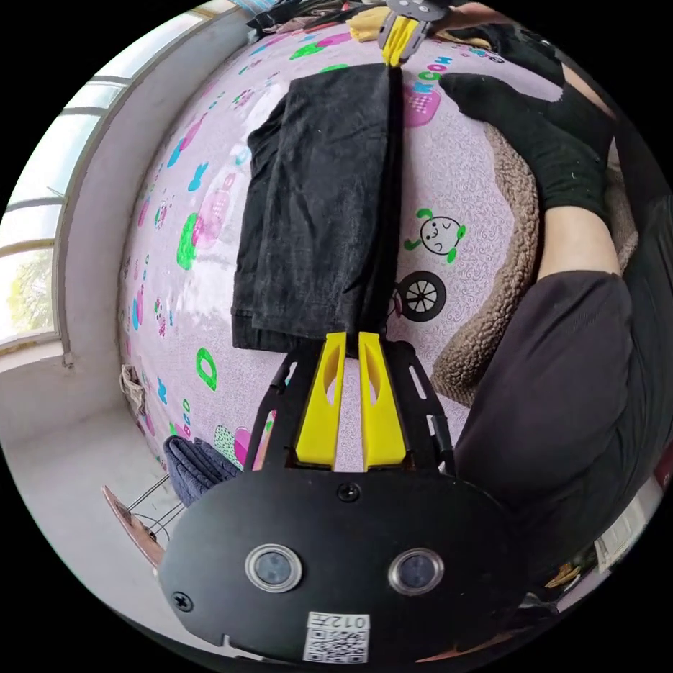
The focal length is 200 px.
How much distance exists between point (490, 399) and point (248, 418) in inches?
15.07

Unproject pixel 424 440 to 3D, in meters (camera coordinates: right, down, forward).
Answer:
(0.032, 0.038, 0.064)

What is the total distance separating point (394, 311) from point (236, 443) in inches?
17.06

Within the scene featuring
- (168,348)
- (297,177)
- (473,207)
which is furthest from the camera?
(168,348)

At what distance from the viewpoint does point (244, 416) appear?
1.169 feet

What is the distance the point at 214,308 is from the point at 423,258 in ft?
1.194

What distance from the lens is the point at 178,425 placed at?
0.543m

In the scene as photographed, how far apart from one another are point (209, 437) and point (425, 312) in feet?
1.900

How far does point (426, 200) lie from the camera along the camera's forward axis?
0.187 metres

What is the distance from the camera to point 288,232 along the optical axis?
0.753 ft

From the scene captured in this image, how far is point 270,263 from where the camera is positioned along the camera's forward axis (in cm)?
24.0

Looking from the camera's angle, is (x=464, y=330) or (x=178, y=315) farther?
(x=178, y=315)

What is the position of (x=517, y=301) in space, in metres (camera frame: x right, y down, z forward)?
(0.156, -0.031, 0.131)

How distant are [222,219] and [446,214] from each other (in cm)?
38.1

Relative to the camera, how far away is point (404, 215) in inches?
7.89

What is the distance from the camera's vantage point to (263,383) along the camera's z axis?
1.028 feet

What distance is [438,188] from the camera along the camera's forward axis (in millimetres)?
179

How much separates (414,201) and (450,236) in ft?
0.192

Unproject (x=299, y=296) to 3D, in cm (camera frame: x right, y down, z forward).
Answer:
(-4.2, -4.6, 22.5)

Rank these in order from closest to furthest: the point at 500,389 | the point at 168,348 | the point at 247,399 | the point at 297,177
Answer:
the point at 500,389 → the point at 297,177 → the point at 247,399 → the point at 168,348

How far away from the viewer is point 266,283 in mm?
242

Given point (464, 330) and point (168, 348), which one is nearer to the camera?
point (464, 330)
